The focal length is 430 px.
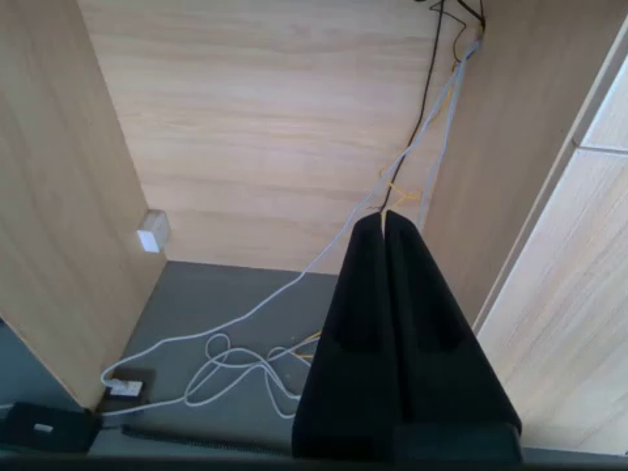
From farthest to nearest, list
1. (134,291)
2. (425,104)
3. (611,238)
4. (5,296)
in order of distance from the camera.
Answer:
(134,291), (425,104), (5,296), (611,238)

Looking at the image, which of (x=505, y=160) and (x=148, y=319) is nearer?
(x=505, y=160)

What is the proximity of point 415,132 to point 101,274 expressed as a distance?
755mm

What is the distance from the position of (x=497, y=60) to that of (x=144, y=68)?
67.8 centimetres

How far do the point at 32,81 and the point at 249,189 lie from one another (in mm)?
468

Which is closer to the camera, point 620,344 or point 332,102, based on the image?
point 620,344

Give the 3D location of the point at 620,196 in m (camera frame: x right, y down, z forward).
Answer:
(0.308, -0.039, 0.421)

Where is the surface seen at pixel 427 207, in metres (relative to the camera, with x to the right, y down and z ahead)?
(0.273, -0.065, 1.048)

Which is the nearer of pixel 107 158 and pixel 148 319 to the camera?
pixel 107 158

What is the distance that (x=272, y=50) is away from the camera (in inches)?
33.94

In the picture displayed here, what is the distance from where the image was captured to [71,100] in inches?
34.38

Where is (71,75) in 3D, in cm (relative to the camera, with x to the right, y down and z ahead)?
(-44.6, -29.5, 86.8)

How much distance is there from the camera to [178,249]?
1.304 m

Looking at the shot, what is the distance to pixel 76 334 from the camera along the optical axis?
966 mm

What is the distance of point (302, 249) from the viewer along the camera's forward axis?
1237 millimetres

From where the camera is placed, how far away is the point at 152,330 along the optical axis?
1189 millimetres

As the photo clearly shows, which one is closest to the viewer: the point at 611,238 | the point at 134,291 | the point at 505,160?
the point at 611,238

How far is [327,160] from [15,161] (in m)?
0.574

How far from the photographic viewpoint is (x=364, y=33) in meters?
0.814

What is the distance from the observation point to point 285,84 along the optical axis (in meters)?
0.906

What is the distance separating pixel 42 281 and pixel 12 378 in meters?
0.442

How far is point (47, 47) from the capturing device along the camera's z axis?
80.7 cm

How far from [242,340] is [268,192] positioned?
1.284ft
